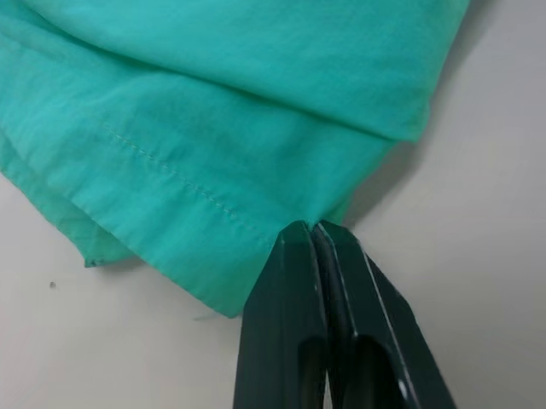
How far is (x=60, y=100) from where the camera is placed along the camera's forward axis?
12.4cm

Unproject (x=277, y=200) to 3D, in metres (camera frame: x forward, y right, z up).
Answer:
(0.098, 0.001, 0.001)

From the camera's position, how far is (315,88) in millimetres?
92

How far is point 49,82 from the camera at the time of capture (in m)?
0.130

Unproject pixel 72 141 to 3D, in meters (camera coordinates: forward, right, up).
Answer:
(0.113, -0.068, 0.021)

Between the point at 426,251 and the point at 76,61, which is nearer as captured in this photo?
the point at 426,251

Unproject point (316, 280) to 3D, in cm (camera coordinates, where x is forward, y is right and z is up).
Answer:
(6.6, 0.9, -1.5)

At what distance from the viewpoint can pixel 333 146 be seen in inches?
3.70

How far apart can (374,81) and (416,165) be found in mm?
25

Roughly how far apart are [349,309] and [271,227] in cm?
4.0

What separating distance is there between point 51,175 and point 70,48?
5.3 cm

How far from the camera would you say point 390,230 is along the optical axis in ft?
0.307

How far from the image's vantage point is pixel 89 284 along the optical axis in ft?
0.433

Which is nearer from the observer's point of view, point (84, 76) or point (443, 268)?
point (443, 268)

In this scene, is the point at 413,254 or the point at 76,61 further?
the point at 76,61

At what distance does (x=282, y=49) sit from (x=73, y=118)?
76 millimetres

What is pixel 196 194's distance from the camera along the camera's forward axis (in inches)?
3.95

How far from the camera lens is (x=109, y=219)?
0.106 metres

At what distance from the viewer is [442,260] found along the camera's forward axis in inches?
3.53

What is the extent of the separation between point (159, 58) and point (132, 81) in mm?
13

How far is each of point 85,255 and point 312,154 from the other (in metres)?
0.085
